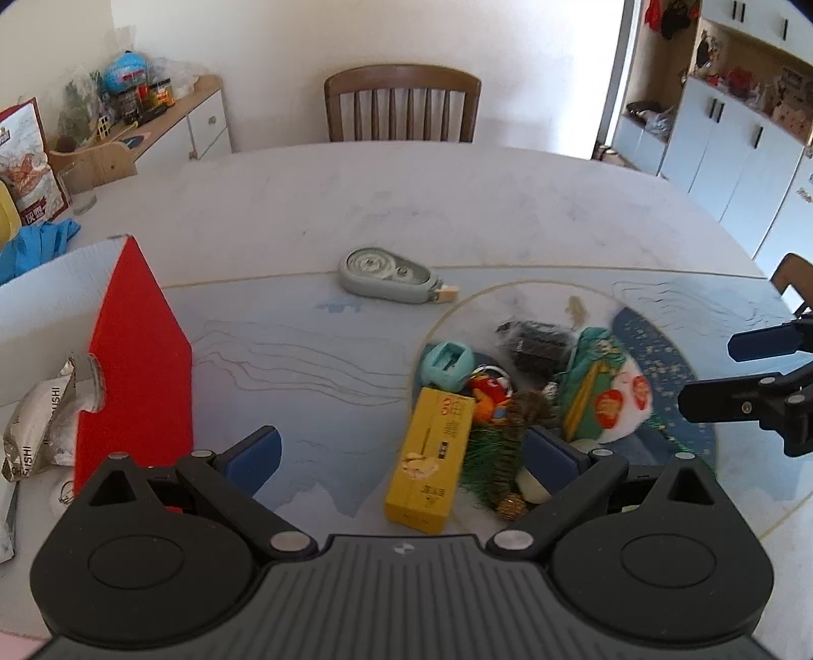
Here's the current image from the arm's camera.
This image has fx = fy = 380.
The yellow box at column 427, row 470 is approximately 1.2 in in width.
